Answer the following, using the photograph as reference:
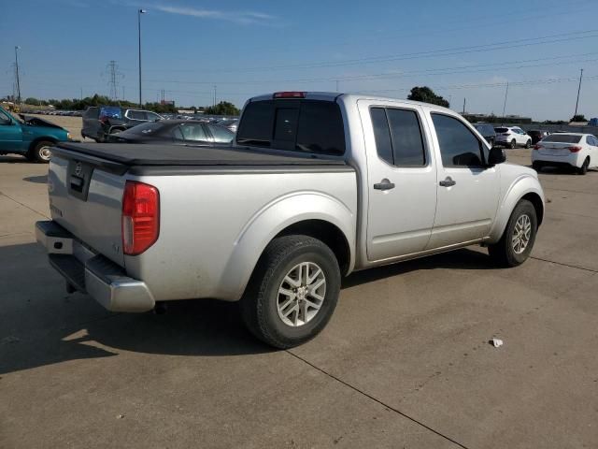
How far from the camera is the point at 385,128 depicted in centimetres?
438

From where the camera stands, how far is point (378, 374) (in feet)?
11.3

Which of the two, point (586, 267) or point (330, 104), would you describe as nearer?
point (330, 104)

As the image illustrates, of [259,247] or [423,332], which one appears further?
[423,332]

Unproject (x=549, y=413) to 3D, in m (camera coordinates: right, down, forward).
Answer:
(1.50, 1.13, 3.04)

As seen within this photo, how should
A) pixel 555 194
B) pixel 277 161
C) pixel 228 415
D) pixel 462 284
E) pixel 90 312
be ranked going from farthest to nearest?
1. pixel 555 194
2. pixel 462 284
3. pixel 90 312
4. pixel 277 161
5. pixel 228 415

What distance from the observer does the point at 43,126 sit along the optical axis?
576 inches

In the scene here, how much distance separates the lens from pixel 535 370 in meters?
3.56

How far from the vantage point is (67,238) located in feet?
12.2

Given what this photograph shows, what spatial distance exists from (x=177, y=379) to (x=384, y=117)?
2709mm

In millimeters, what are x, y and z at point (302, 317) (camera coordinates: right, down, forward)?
(24, 693, 3787)

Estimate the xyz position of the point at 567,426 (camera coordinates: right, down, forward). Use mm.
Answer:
(1548, 1160, 2928)

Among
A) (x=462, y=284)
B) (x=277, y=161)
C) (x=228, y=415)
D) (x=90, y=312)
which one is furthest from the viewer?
(x=462, y=284)

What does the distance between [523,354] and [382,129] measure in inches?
82.9

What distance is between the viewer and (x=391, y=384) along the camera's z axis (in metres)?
3.31

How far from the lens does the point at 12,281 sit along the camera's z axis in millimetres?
4926

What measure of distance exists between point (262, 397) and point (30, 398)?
4.52ft

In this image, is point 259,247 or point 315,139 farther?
point 315,139

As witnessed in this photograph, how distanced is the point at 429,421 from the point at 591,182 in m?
16.4

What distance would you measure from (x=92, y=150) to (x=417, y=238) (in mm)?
2829

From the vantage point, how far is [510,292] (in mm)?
5184

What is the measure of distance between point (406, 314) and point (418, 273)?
1.28 m

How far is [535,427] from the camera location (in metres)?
2.90
